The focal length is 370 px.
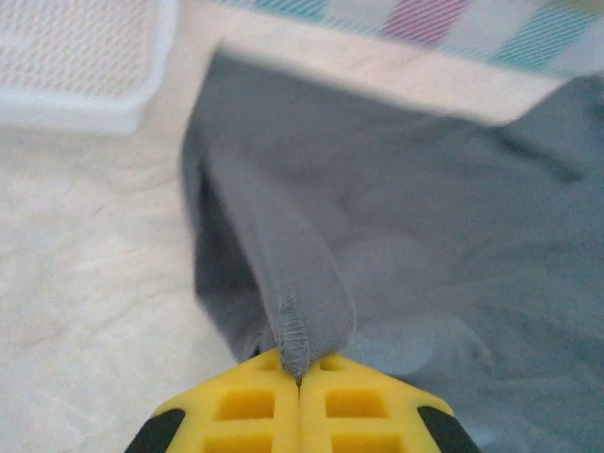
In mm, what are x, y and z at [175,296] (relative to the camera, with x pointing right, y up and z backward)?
(-111, -63, -338)

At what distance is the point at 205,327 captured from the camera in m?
0.336

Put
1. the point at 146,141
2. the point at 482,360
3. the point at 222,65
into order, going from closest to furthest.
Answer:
the point at 482,360
the point at 146,141
the point at 222,65

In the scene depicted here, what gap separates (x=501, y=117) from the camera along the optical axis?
49.3 centimetres

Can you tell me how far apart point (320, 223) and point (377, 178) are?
0.303ft

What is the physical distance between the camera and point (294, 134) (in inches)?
15.53

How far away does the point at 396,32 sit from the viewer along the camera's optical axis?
0.505 metres

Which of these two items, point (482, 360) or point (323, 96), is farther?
point (323, 96)

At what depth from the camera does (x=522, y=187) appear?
444mm

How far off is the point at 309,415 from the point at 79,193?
358mm

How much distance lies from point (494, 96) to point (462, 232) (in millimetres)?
230

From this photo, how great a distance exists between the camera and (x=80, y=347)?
310 mm

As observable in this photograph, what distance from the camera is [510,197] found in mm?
435

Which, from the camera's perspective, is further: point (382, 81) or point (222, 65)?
point (382, 81)

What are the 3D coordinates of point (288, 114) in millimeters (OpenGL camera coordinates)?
(-9, 124, -406)

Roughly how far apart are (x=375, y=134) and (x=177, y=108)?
0.220m

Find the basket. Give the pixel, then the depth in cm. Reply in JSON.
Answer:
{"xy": [75, 65], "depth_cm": 38.0}

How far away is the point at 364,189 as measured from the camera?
39.2 cm

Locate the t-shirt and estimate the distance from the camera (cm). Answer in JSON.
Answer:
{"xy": [397, 236], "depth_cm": 37.7}
